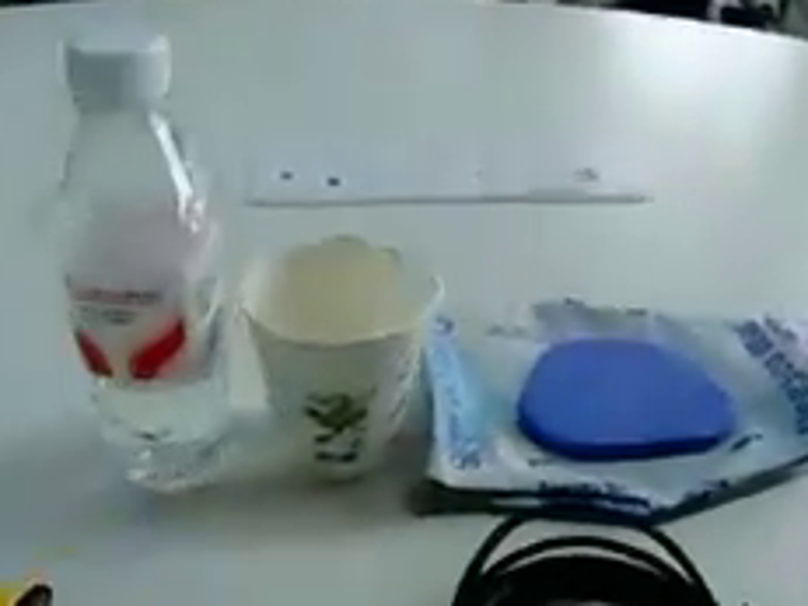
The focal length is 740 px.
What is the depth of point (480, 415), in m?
0.324
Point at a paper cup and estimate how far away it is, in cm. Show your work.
Position in the image: (341, 306)
Endpoints: (301, 436), (357, 238)
Size in the image = √((357 − 301)² + (436 − 238)²) = 206 px
True size ≈ 8.2 cm
Distance = focal length × true size / size in the image = 740 × 8.2 / 206 = 29.5 cm
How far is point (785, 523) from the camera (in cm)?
29.4
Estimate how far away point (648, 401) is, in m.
0.339
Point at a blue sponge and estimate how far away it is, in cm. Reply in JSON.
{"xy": [606, 401], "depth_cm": 33.6}
